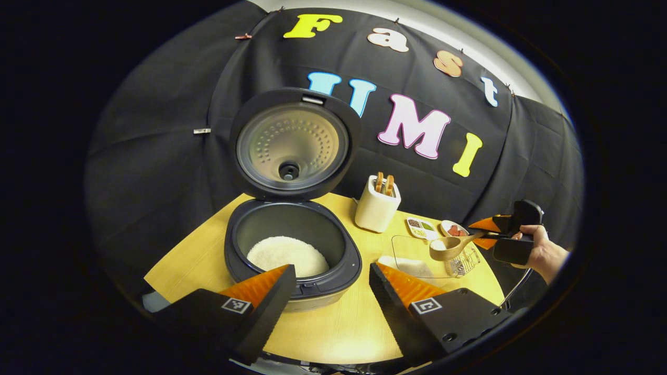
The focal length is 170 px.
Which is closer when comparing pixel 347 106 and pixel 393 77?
pixel 347 106

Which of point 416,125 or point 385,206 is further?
point 416,125

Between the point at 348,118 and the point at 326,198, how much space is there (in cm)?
53.1

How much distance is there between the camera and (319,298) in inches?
7.33

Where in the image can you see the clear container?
(412, 255)

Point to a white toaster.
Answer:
(376, 207)

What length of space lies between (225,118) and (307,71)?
19.64 inches

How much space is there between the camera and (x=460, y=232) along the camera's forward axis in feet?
2.170

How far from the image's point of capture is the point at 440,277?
38.5cm

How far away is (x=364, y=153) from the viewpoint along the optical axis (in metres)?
0.794

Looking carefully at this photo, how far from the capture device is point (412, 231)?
0.624 metres

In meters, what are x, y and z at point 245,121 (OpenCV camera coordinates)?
(-0.130, -0.112, 0.208)

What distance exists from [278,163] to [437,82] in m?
0.940

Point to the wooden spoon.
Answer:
(449,247)

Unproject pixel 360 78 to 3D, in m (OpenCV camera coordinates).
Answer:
(0.131, -0.600, 0.640)

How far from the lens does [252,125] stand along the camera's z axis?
0.221 m

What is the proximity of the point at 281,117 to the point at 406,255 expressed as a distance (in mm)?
569

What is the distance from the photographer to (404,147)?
772mm

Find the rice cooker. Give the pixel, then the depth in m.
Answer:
(291, 255), 0.320 m

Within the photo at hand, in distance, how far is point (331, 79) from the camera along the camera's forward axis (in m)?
0.648

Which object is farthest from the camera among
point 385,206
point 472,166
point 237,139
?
point 472,166
